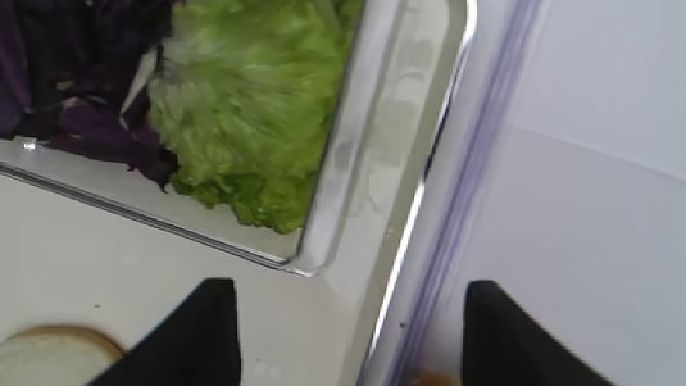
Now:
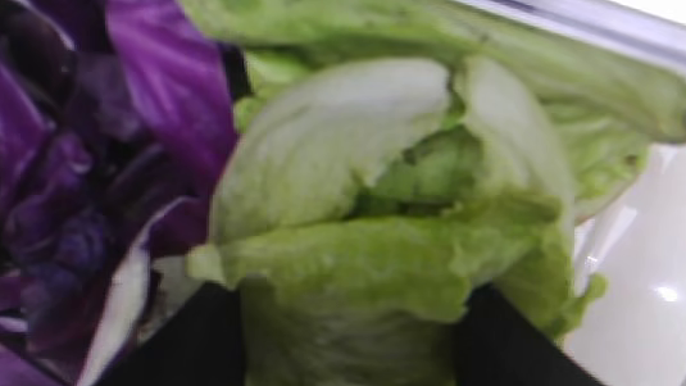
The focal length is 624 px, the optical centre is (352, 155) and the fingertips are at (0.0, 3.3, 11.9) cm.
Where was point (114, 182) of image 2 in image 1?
[144, 12]
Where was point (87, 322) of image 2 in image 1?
[130, 77]
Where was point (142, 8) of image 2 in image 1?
out of view
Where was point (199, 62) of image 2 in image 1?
out of view
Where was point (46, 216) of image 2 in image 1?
[116, 22]
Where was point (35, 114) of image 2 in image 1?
out of view
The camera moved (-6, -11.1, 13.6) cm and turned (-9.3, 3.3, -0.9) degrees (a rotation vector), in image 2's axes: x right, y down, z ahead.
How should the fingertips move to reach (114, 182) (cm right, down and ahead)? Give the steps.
Match in image 1: (144, 12)
Lens distortion: small
Corrected for the turn = (144, 12) rotated by (9.3, -3.3, 0.9) degrees = (94, -108)
Shift in y = -108 - 182 = -290 px
Pixels from centre = -108 - 155 = -263 px
Depth = (focal length · move down - pixels from centre · move ahead) / shift = (624 · (-11.1) - (-263) · 13.6) / (-290) = (-6926.4 - (-3576.8)) / (-290) = -3349.6 / (-290) = 11.6 cm
Right of the camera = (x - centre x) · depth / focal length = (114 - 352) · 11.6 / 624 = -4.4 cm
Down from the camera = (y - centre y) · depth / focal length = (182 - 155) · 11.6 / 624 = 0.5 cm
Offset = (right, down, depth) - fingertips = (-4.4, 0.5, 11.6) - (0.0, 3.3, 11.9) = (-4.4, -2.8, -0.3) cm
Would the fingertips close on that exact spot? no
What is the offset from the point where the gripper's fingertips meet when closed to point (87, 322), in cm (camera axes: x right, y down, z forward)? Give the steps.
Match in image 1: (130, 77)
Lens distortion: small
Corrected for the turn = (130, 77) rotated by (9.3, -3.3, 0.9) degrees = (82, -36)
Shift in y = -36 - 322 = -358 px
Pixels from centre = -36 - 155 = -191 px
Depth = (focal length · move down - pixels from centre · move ahead) / shift = (624 · (-11.1) - (-191) · 13.6) / (-358) = (-6926.4 - (-2597.6)) / (-358) = -4328.8 / (-358) = 12.1 cm
Right of the camera = (x - centre x) · depth / focal length = (87 - 352) · 12.1 / 624 = -5.1 cm
Down from the camera = (y - centre y) · depth / focal length = (322 - 155) · 12.1 / 624 = 3.2 cm
Offset = (right, down, depth) - fingertips = (-5.1, 3.2, 12.1) - (0.0, 3.3, 11.9) = (-5.1, -0.1, 0.2) cm
Would the fingertips close on that exact spot? no
